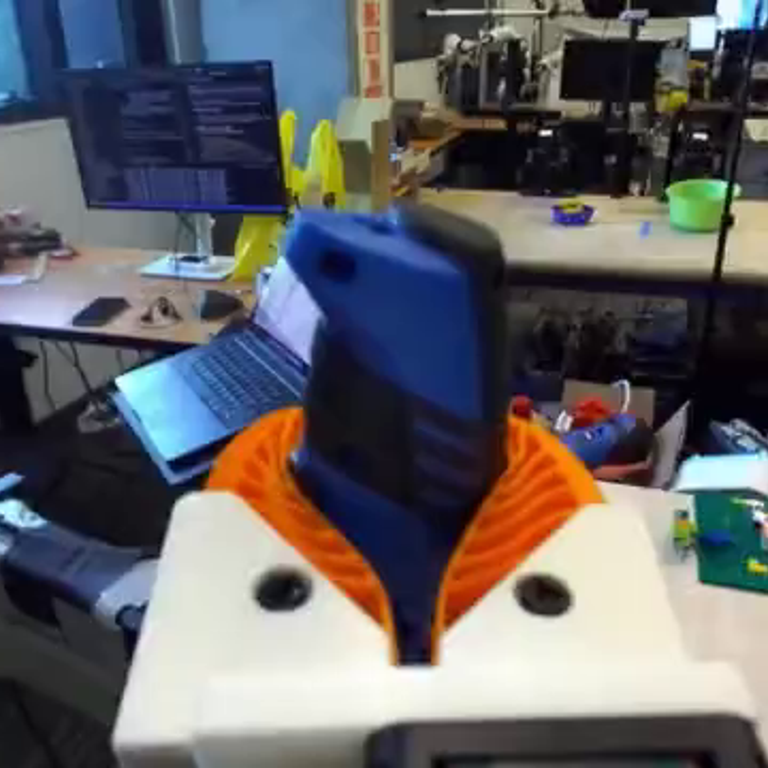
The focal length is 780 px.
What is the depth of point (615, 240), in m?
2.28
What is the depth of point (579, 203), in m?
2.59
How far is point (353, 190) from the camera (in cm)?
240.1
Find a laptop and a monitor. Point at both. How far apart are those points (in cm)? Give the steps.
Laptop: pixel (205, 391), depth ~ 118.9 cm
Monitor: pixel (173, 124), depth ~ 195.0 cm
Offset in the image plane ~ 69.9 cm
Depth offset = 195.0 - 118.9 = 76.1 cm
Straight-line distance = sqrt(offset in the image plane**2 + depth offset**2) = sqrt(69.9**2 + 76.1**2) = 103.3 cm
